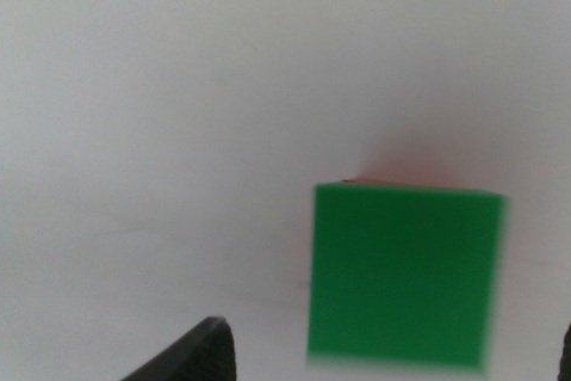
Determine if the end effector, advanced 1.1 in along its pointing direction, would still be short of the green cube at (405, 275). yes
